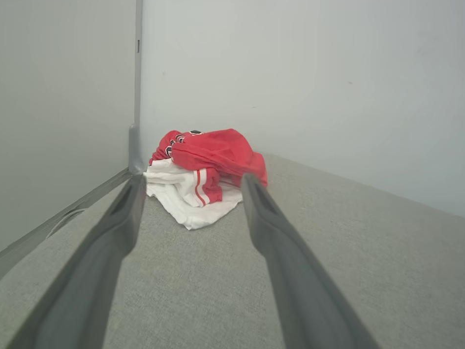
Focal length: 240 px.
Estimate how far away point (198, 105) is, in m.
0.767
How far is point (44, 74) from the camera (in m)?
0.546
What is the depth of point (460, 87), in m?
0.468
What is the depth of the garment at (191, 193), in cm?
36.0
